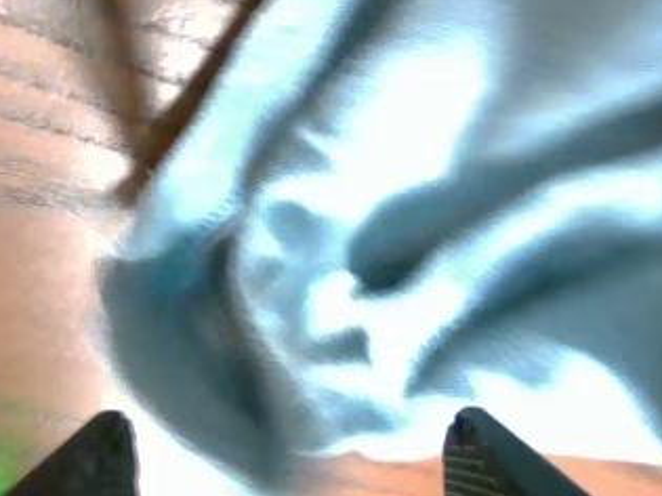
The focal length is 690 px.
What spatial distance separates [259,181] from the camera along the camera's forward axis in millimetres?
107

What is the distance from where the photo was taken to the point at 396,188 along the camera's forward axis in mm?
111

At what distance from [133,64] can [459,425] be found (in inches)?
2.62

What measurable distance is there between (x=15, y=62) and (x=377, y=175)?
0.06 meters

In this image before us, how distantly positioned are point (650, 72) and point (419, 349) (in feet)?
0.21

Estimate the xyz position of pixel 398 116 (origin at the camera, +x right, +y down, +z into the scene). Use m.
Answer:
(0.010, -0.019, 0.101)

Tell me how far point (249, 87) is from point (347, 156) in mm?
18

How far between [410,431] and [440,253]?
1.82 inches

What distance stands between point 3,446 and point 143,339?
55 millimetres

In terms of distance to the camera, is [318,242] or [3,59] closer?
[3,59]

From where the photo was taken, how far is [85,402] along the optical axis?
0.487ft

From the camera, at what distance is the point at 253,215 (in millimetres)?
110

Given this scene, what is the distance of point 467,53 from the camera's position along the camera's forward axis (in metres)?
0.10

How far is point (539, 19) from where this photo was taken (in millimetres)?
94

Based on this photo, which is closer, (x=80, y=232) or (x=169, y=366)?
(x=80, y=232)

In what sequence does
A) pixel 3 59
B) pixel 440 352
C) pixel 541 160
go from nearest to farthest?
pixel 3 59 → pixel 541 160 → pixel 440 352

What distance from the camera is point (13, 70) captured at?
9.2 centimetres

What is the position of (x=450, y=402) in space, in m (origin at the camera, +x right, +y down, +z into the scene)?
(0.024, 0.031, 0.141)

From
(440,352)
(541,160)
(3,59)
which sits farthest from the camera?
(440,352)

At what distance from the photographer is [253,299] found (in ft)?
0.40

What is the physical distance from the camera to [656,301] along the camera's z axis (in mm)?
132

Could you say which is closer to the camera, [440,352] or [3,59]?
[3,59]

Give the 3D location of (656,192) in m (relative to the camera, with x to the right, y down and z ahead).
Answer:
(0.055, -0.010, 0.118)
